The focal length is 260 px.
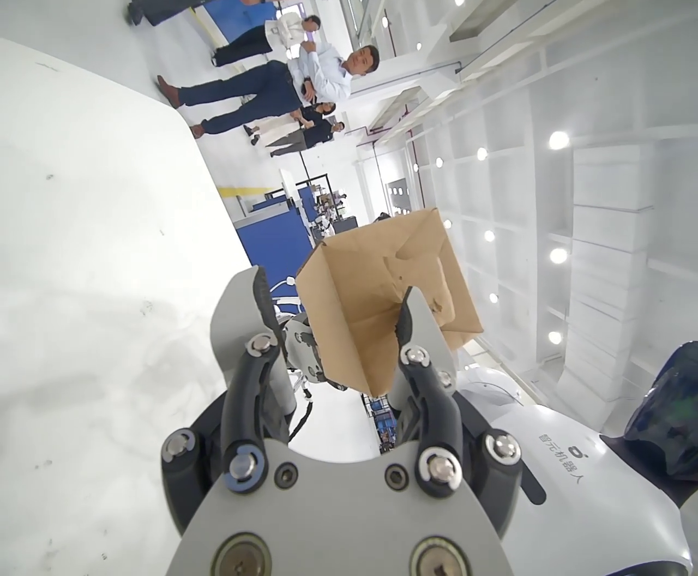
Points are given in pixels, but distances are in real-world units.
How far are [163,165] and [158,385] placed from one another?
0.37 metres

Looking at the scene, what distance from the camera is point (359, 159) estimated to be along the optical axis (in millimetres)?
6546

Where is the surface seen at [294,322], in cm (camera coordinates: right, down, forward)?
(-4.8, 3.0, 28.4)

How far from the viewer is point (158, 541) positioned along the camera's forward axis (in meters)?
0.23

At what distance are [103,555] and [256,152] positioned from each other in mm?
4970

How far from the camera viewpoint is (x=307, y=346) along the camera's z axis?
0.855ft

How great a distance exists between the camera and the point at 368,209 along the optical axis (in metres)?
6.92

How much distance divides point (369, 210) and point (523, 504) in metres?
7.09

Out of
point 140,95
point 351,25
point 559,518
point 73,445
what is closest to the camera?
point 73,445

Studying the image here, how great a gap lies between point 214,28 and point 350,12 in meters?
3.59

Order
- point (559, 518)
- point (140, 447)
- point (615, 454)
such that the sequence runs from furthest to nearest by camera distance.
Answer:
point (615, 454) > point (559, 518) > point (140, 447)

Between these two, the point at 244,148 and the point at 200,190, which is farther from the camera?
the point at 244,148

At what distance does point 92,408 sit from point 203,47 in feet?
14.50

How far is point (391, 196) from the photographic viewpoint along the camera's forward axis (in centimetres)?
681.9

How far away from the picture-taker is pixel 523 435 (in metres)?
0.39

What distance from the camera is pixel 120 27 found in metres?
1.47

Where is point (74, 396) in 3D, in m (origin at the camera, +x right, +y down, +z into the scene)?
(-0.229, 0.088, 0.209)

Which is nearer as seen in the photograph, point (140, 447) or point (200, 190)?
point (140, 447)

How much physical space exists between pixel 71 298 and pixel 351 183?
7131 mm

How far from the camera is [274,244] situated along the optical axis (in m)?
1.20

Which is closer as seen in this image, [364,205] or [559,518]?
[559,518]

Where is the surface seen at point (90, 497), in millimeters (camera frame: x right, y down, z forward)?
(-206, 167, 192)

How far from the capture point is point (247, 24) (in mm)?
3717
